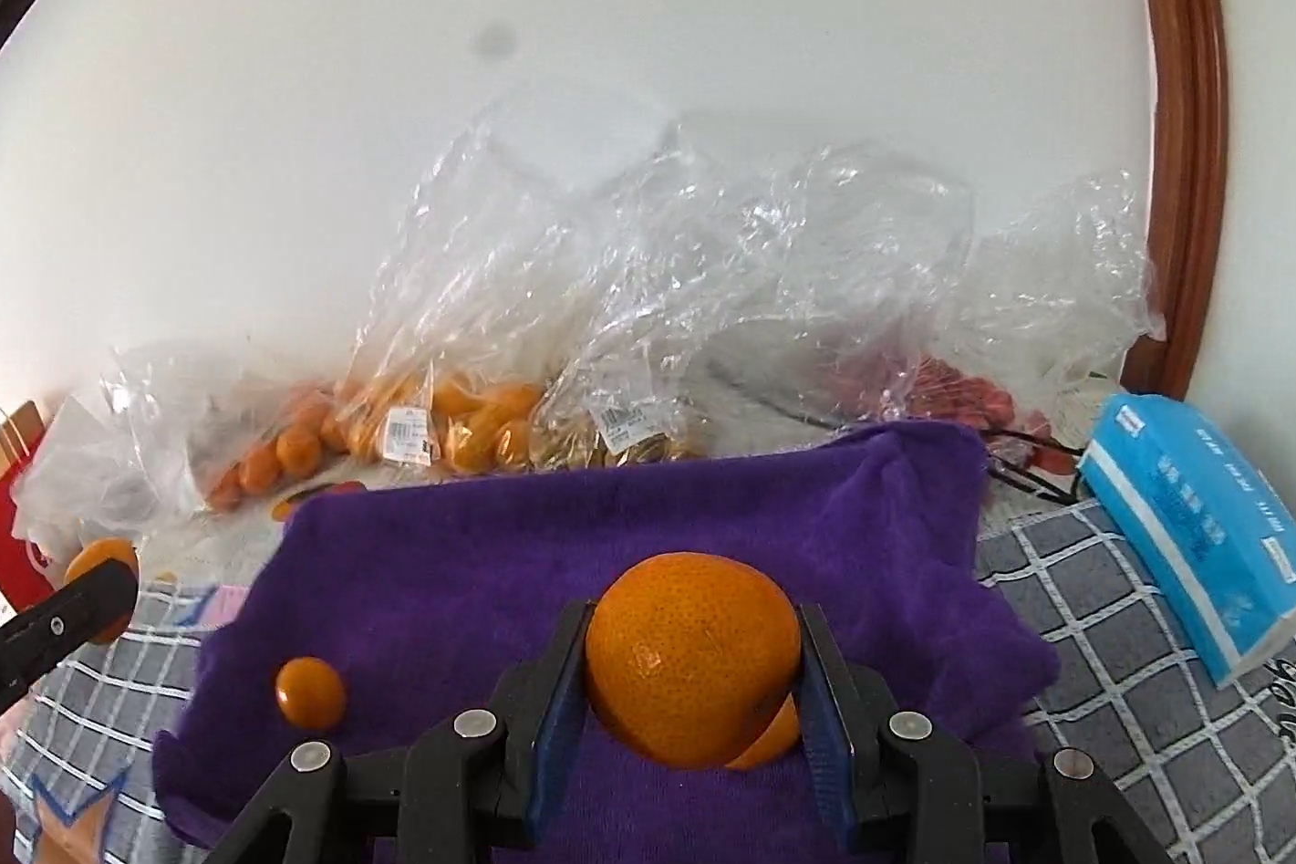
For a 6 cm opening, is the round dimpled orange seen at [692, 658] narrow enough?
Yep.
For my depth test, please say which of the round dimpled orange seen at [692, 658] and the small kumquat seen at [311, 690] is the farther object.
small kumquat
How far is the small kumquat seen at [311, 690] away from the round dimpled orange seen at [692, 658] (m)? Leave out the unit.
0.193
